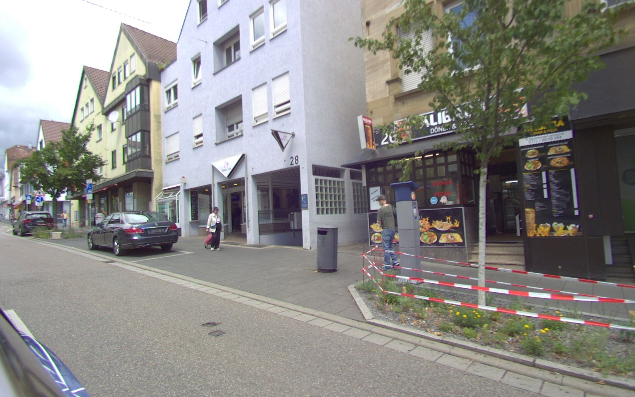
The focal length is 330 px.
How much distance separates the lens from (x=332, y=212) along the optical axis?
12.1m

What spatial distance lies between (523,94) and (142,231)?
428 inches

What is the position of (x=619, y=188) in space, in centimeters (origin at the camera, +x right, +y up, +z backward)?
(557, 15, -598)

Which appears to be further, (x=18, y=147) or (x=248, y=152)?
(x=18, y=147)

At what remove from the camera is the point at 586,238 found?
6.29 metres

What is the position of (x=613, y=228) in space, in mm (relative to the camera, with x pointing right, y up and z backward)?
(5511, -548, -6047)

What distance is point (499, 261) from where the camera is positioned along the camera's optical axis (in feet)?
24.5

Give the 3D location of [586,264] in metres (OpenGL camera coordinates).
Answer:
(5.23, -1.24, -6.29)

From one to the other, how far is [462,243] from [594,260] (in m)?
2.37

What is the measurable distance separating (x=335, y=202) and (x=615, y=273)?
25.8 feet

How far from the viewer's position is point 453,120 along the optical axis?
467 centimetres

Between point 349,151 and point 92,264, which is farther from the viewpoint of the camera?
point 349,151

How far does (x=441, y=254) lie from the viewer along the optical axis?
8.04m

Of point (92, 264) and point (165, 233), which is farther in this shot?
point (165, 233)

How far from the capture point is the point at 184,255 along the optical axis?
436 inches

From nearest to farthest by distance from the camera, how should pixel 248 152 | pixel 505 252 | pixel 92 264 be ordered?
pixel 505 252 → pixel 92 264 → pixel 248 152

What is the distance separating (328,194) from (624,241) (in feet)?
25.8

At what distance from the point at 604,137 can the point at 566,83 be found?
4.04 meters

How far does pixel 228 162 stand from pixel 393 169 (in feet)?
23.6

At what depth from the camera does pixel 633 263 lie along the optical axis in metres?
6.43

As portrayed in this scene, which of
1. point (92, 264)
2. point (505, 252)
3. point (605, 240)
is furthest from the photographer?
point (92, 264)

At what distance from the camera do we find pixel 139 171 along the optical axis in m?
19.2

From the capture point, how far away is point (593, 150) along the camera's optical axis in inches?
247
